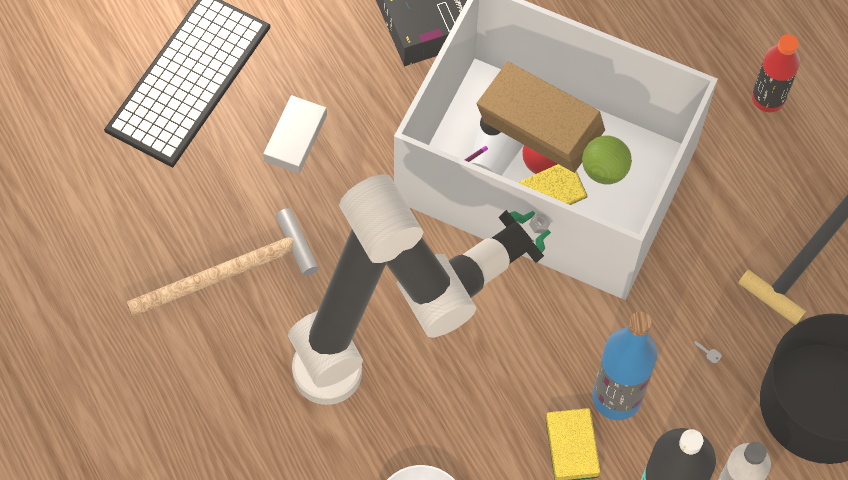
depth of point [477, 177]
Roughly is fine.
284 cm.

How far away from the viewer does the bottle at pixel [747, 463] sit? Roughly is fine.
271 cm.

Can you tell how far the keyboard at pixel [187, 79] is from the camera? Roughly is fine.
311 cm.

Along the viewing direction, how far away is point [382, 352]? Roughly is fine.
293 cm.

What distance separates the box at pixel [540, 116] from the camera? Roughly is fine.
288 cm.

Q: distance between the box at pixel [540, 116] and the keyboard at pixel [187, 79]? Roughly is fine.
61 cm.

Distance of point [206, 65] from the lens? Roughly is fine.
312 cm.

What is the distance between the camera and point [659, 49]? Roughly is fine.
317 cm.

